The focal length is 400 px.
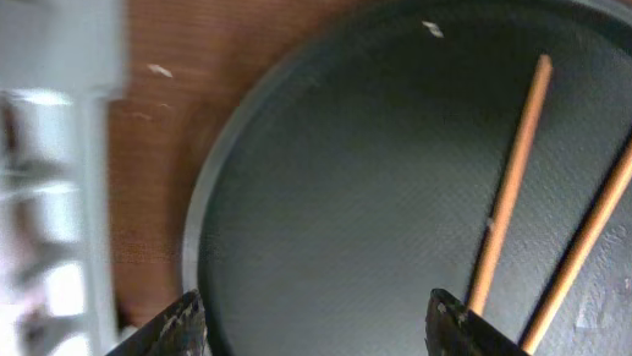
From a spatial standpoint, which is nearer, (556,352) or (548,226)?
(548,226)

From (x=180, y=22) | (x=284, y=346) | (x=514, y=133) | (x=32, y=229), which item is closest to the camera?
(x=32, y=229)

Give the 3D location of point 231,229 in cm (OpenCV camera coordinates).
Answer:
(-5.3, 3.2, 25.3)

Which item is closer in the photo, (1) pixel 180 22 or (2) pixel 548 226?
(1) pixel 180 22

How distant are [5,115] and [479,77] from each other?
0.779 ft

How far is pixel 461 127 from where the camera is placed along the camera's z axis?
0.25 metres

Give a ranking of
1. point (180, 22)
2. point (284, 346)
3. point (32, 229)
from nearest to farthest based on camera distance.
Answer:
point (32, 229)
point (180, 22)
point (284, 346)

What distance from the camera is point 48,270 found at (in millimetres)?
180

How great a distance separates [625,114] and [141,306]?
1.113 feet

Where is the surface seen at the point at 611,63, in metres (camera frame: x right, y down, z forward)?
(0.181, -0.071, 0.238)

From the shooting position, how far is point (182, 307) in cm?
8.4

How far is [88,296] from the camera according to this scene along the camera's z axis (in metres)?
0.20

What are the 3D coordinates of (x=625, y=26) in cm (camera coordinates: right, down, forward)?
(18.1, -8.9, 22.6)

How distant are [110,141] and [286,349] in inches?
7.06

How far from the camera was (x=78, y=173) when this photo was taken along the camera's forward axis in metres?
0.19

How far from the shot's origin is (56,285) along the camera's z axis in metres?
0.19

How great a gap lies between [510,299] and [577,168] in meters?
0.10

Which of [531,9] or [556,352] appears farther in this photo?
[556,352]

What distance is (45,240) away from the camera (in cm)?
18.1

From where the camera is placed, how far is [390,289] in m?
0.27

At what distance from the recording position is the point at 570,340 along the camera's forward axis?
0.29m

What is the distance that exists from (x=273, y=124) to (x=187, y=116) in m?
0.05

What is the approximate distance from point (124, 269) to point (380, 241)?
6.61 inches
